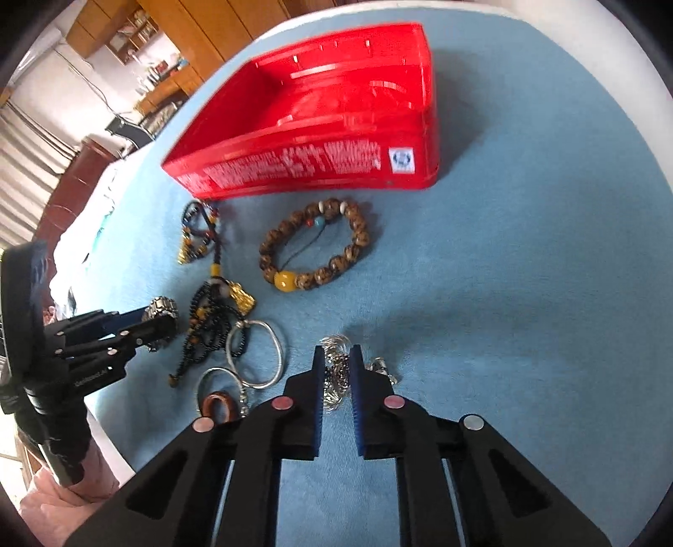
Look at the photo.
What is the depth value of the spot at (351, 353) (m)? No need to be exact.
0.11 meters.
I'm trying to figure out if the spot at (257, 118) or the spot at (320, 227) is closer to the camera. Which?
The spot at (320, 227).
which one closer to camera, the spot at (518, 159) or the spot at (355, 460)?
The spot at (355, 460).
Farther one, the spot at (542, 313) or the spot at (186, 177)?
The spot at (186, 177).
Calculate the distance from the spot at (320, 227) to the spot at (186, 177). In m, please. No need to be exact.
0.14 meters.
Based on this photo, what's the distance between the spot at (351, 353) and the spot at (542, 313) (m)? No need to be exact.
0.11 meters.
